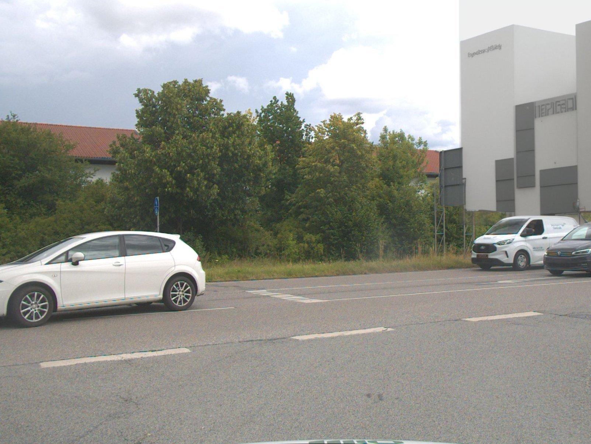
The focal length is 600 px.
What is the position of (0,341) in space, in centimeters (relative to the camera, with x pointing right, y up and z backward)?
(-397, -153, -824)

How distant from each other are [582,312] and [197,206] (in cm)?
1990

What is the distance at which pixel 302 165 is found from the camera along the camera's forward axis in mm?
30951

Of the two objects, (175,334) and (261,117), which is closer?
(175,334)

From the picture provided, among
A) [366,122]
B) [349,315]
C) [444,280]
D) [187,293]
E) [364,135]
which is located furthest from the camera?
[364,135]

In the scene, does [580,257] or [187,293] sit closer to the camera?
[187,293]

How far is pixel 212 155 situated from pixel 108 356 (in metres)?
19.6

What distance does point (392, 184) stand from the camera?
3317cm

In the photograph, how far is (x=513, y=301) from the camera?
1124 cm

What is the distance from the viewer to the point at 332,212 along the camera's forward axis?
29879 millimetres

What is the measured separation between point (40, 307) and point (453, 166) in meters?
20.3

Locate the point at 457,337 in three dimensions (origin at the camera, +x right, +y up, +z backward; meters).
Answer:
(2.10, -1.42, -7.66)

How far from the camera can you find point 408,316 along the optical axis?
963cm

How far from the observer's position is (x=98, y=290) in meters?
10.2

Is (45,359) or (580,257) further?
(580,257)

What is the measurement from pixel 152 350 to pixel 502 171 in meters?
38.7

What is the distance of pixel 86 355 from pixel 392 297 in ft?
23.4

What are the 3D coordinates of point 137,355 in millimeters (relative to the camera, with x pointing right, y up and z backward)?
(-1815, -1456, -6955)

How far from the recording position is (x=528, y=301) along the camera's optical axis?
1105cm

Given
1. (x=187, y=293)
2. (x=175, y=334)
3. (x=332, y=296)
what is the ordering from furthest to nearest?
1. (x=332, y=296)
2. (x=187, y=293)
3. (x=175, y=334)

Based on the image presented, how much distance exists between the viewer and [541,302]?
35.5ft

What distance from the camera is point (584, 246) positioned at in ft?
58.8

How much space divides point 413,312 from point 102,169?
35.7 meters
